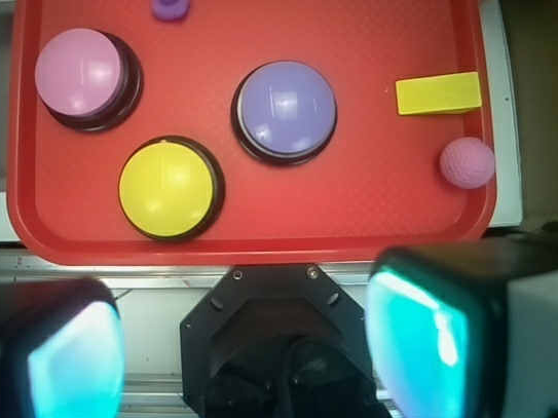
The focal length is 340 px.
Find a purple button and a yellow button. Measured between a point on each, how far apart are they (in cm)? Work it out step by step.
Purple button: at (285, 111), depth ≈ 26.0 cm
Yellow button: at (170, 188), depth ≈ 24.9 cm
Difference in the image plane ≈ 10.4 cm
Depth difference = 26.0 − 24.9 = 1.1 cm
Straight-line distance = √(difference in the image plane² + depth difference²) = √(10.4² + 1.1²) = 10.5 cm
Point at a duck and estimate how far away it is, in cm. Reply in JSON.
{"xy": [171, 0], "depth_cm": 27.6}
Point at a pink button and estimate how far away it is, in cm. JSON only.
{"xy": [81, 76], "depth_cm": 25.8}
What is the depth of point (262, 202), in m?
0.287
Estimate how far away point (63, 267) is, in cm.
28.4
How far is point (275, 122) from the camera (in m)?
0.261
